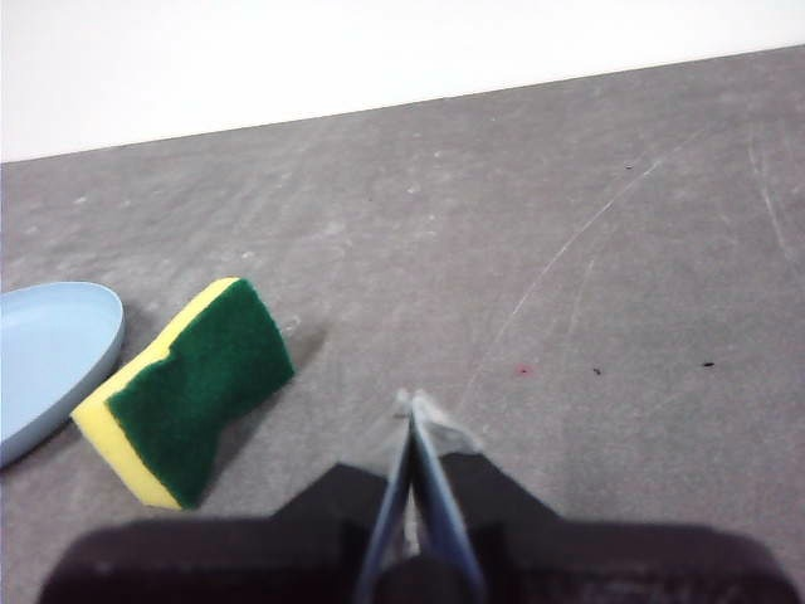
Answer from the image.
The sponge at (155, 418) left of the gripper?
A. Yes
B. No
A. Yes
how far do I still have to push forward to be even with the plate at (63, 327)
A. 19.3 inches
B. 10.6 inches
B. 10.6 inches
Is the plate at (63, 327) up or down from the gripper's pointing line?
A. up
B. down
B. down
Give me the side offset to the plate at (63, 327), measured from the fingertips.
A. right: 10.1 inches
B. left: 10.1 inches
B. left: 10.1 inches
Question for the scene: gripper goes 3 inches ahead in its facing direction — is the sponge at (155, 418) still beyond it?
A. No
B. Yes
B. Yes
